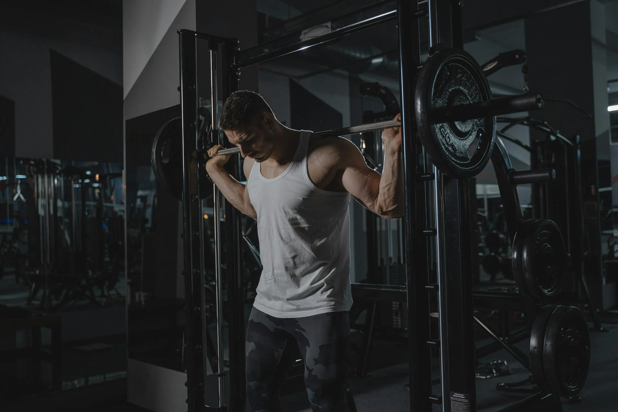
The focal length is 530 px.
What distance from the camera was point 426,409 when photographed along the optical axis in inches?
58.9

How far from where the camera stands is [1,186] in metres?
5.07

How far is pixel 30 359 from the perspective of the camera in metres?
4.58

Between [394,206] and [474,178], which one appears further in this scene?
[474,178]

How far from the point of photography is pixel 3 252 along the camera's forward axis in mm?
5078

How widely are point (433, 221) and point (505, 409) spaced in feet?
8.67

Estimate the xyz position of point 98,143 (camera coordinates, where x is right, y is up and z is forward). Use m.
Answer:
(-2.29, 0.68, 5.79)

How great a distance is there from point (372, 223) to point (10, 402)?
2939 millimetres

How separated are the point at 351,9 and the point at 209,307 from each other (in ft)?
11.0

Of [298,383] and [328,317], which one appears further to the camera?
[298,383]

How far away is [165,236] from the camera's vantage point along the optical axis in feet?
12.1

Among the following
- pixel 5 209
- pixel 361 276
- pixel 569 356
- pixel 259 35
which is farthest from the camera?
pixel 361 276

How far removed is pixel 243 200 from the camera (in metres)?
2.07

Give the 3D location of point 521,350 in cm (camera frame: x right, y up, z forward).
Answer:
(187, -127, 468)

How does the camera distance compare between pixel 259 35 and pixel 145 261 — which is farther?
pixel 259 35

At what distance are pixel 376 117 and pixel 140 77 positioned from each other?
1.79m

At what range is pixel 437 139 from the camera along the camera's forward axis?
1.38 m

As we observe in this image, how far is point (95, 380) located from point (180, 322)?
1.06m

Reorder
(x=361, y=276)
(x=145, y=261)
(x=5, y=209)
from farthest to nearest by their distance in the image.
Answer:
1. (x=361, y=276)
2. (x=5, y=209)
3. (x=145, y=261)

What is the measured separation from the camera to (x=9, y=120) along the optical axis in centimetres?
510

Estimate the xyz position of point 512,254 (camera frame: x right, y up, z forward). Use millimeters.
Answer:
(832, -199, 2176)

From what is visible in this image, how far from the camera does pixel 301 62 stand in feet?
22.9

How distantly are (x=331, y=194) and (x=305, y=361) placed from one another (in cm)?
54
